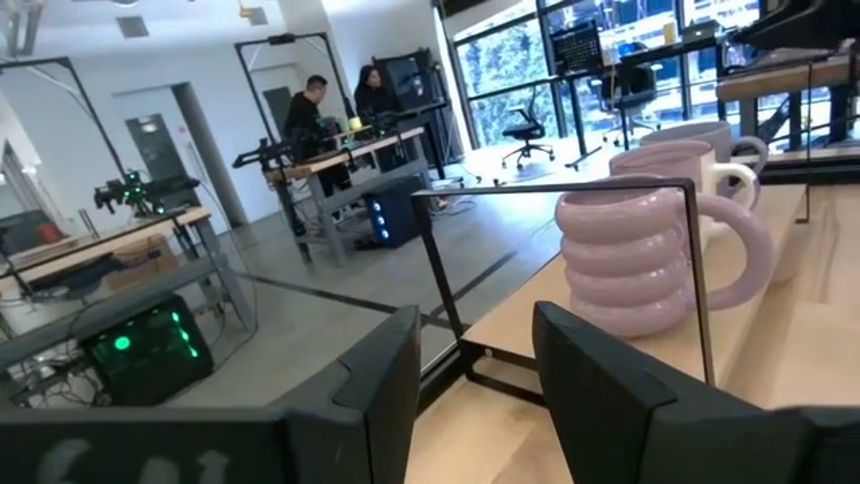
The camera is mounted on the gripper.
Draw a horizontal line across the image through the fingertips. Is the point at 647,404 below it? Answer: Yes.
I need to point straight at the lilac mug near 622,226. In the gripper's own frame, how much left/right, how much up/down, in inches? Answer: Shift 4.4 inches to the right and 1.1 inches down.
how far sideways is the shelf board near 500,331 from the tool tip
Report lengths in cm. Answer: About 4.7 centimetres to the right, I think.
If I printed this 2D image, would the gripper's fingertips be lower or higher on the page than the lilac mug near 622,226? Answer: In the 2D image, the gripper's fingertips appear lower than the lilac mug near 622,226.
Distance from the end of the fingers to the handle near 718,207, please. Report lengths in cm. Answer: Approximately 23.7 centimetres.
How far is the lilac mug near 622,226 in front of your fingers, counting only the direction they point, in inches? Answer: Approximately 6.9 inches.
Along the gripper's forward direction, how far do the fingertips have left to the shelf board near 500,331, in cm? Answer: Around 23.5 centimetres forward.
